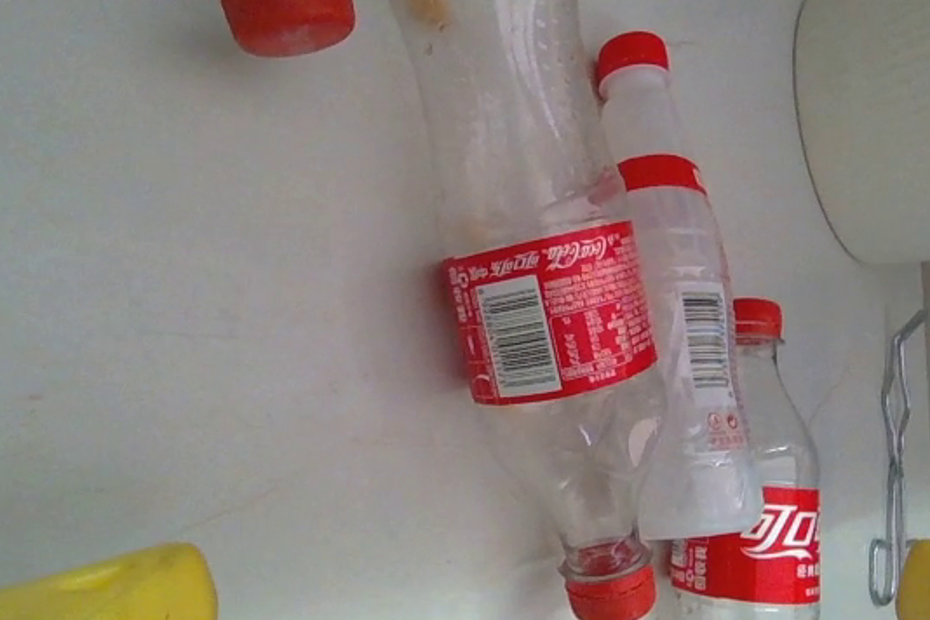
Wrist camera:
the white-labelled bottle at (702, 490) L/R of the fingertips - right
fingertip advance needed to reach the white-labelled bottle at (702, 490) - 0.114 meters
